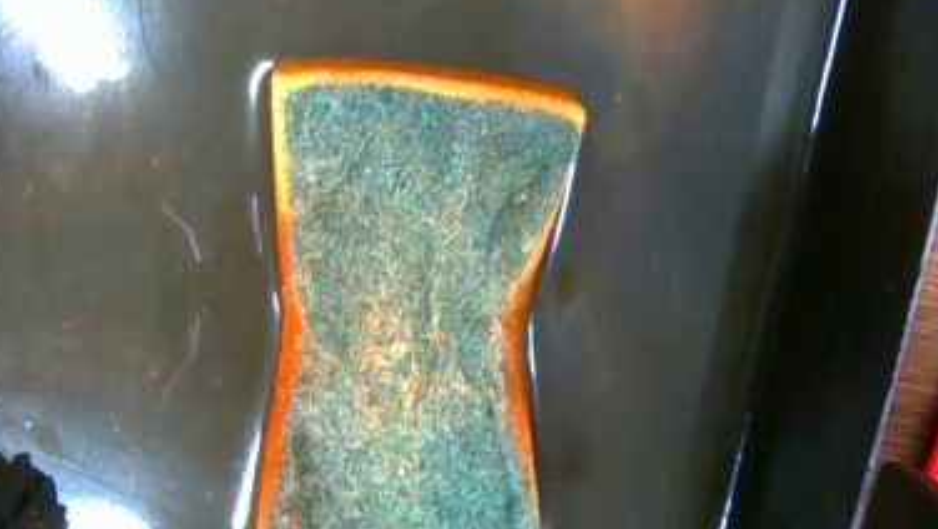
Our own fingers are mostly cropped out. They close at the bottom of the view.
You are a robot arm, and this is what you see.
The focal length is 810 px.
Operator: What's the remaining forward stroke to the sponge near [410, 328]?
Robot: 4.3 cm
